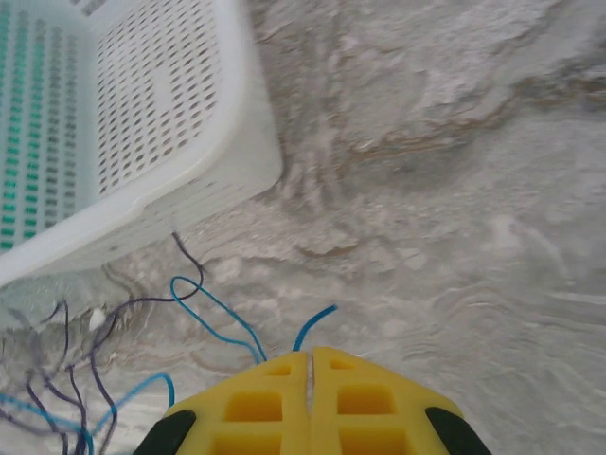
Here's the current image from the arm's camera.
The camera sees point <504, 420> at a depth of 16 centimeters.
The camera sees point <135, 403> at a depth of 26 centimeters.
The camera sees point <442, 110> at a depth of 21 centimeters.
